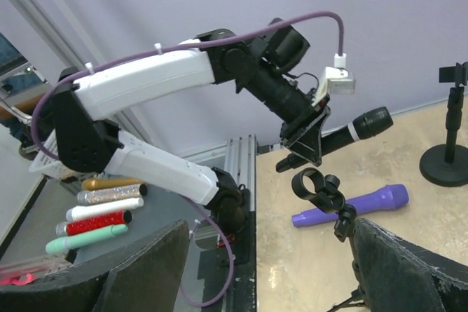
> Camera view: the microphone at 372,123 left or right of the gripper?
Right
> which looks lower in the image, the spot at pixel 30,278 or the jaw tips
The spot at pixel 30,278
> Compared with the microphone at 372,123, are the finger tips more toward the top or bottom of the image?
Bottom
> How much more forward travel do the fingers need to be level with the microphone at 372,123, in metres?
Approximately 0.319 m
